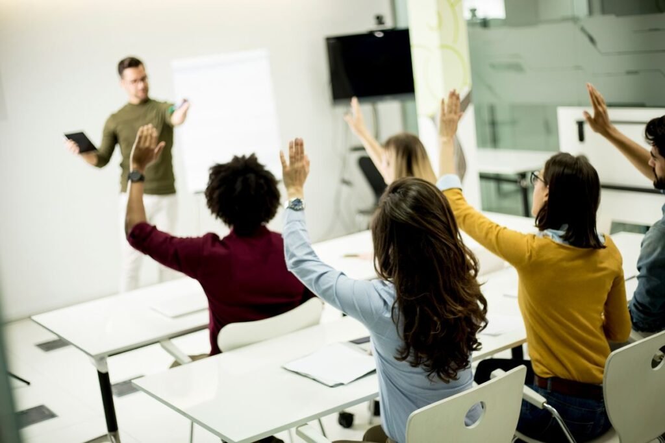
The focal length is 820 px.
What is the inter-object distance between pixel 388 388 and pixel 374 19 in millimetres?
5974

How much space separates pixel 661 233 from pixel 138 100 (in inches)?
161

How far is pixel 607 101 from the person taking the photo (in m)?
4.94

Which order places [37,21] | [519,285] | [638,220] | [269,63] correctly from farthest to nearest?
1. [269,63]
2. [37,21]
3. [638,220]
4. [519,285]

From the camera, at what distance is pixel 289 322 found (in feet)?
9.90

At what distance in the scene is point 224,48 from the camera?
6863 millimetres

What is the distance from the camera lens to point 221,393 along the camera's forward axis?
253 cm

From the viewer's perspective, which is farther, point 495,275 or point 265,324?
point 495,275

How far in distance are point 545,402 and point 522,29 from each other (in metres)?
3.71

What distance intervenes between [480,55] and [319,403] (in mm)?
4256

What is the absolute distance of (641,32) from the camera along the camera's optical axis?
4.61 m

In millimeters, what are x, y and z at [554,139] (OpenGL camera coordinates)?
(1508, 556, -5566)

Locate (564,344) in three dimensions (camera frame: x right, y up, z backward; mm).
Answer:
(730, -389, -2582)

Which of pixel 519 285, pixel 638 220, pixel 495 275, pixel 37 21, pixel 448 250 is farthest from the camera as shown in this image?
pixel 37 21

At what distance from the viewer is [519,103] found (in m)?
5.82

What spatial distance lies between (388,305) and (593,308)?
799 millimetres

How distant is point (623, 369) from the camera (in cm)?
233

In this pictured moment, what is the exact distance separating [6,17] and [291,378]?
4.36 metres

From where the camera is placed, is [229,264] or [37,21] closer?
[229,264]

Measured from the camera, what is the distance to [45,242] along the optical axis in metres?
6.18

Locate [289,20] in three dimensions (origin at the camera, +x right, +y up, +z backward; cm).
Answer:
(-38, 176, -718)

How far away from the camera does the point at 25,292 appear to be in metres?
6.14

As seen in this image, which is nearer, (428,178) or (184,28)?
(428,178)
